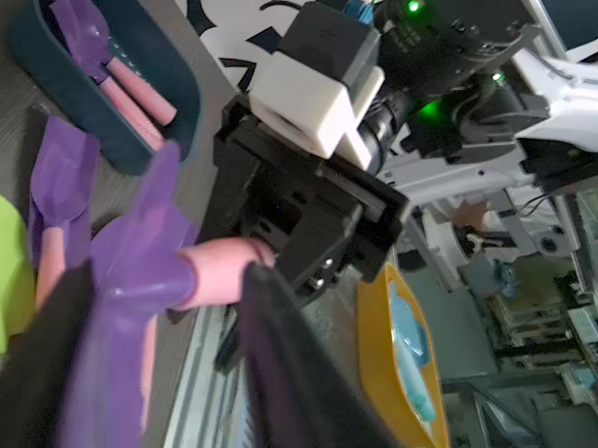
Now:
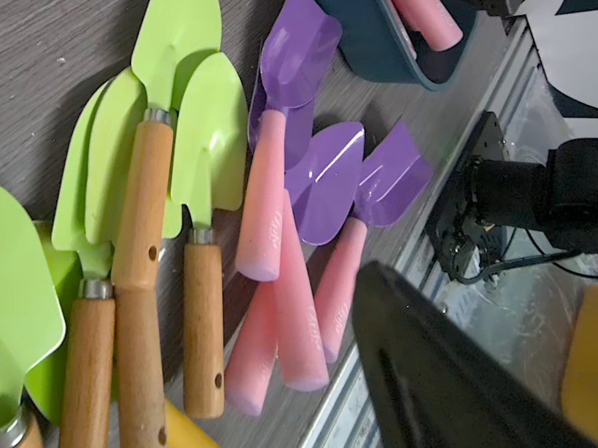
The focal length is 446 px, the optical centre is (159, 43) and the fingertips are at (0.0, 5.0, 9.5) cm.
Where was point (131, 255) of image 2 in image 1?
out of view
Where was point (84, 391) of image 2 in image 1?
out of view
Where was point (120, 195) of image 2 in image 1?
out of view
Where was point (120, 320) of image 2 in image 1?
out of view
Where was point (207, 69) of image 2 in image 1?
out of view
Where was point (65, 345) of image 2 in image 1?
out of view
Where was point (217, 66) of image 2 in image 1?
out of view
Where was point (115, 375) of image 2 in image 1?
out of view
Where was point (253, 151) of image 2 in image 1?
[38, 270]
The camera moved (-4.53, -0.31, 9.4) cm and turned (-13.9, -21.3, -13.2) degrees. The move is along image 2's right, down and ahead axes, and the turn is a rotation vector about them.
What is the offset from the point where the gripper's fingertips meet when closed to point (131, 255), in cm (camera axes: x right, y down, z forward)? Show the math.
Same point in image 1: out of view, so can't triangulate
Depth by eye ≈ 21.1 cm
Right of the camera ≈ -1.3 cm
Down from the camera ≈ 9.4 cm
Offset = (right, down, depth) − fingertips = (-1.3, 9.4, 21.1) − (0.0, 5.0, 9.5) = (-1.3, 4.4, 11.6) cm
Is that point where the fingertips would close? no
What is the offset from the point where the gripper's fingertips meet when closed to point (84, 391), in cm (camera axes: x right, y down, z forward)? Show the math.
Same point in image 1: out of view, so can't triangulate
Depth by eye ≈ 19.8 cm
Right of the camera ≈ -3.3 cm
Down from the camera ≈ 14.5 cm
Offset = (right, down, depth) − fingertips = (-3.3, 14.5, 19.8) − (0.0, 5.0, 9.5) = (-3.3, 9.5, 10.3) cm
Is that point where the fingertips would close? no
